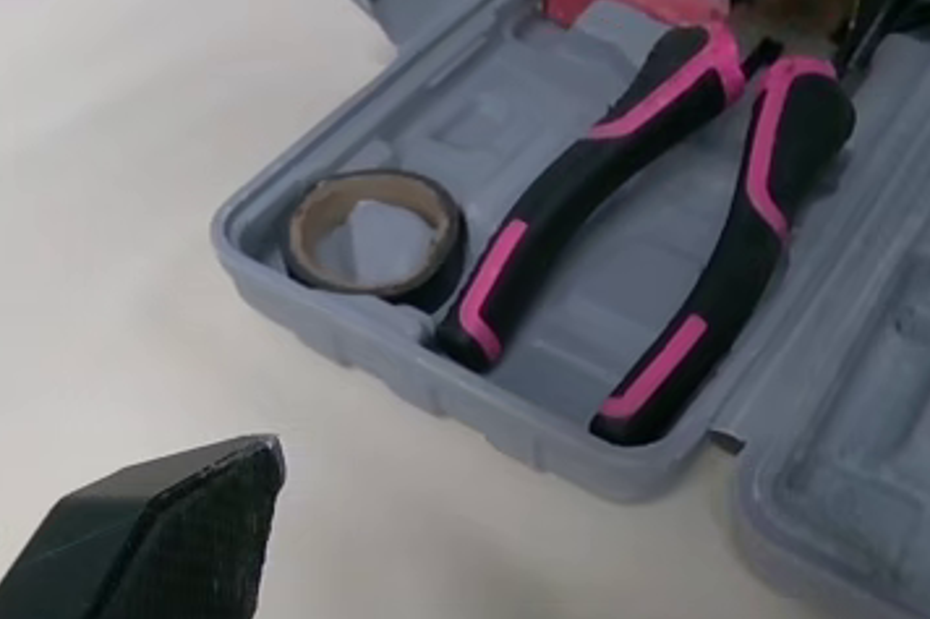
I need the width of the black tape roll at column 322, row 212. Measure in m.
0.041m.
the depth at the black tape roll at column 322, row 212 (m)?
0.242m.
